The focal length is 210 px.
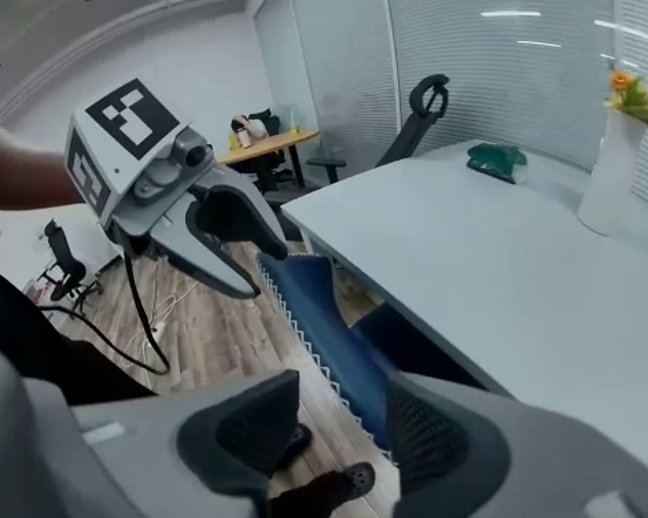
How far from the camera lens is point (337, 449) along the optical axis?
2.108 ft

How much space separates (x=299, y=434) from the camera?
68.8 centimetres

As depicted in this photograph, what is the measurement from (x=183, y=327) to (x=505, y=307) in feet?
5.370

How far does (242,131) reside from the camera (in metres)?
1.687

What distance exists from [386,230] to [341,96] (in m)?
1.687

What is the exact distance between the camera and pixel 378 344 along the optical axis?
49.2cm

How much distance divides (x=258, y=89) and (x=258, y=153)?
1823mm

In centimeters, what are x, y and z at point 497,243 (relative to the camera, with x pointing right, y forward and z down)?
(26.8, 25.8, -2.7)

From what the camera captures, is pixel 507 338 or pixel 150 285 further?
pixel 150 285

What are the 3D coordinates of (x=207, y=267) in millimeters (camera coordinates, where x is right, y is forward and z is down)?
(-89, 149, 6)

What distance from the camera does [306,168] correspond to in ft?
8.579

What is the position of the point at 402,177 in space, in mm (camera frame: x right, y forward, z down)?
(205, 505, -216)

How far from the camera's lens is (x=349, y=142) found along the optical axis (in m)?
1.673

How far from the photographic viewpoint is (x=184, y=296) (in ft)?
4.877

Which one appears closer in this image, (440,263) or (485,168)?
(440,263)

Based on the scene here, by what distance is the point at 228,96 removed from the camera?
2.242 metres

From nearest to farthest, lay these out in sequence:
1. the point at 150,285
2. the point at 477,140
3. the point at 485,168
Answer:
the point at 485,168 < the point at 477,140 < the point at 150,285

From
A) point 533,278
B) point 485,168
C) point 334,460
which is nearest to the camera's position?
point 533,278

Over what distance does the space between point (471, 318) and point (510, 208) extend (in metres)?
0.301

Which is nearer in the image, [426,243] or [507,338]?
[507,338]

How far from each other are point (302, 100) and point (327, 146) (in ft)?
1.968

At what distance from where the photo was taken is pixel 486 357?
5.99 inches

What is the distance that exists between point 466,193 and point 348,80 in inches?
59.58
